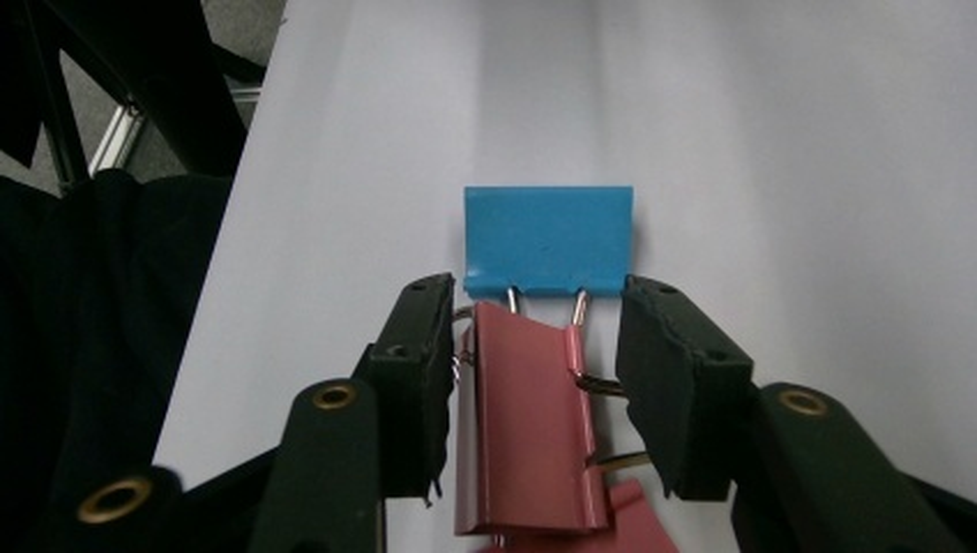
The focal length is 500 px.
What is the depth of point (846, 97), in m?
0.149
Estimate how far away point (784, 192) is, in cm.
13.7
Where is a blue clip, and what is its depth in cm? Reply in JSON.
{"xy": [547, 233], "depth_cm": 12.3}
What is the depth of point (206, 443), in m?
0.126
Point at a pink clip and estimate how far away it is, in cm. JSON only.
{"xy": [531, 485], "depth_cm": 9.0}
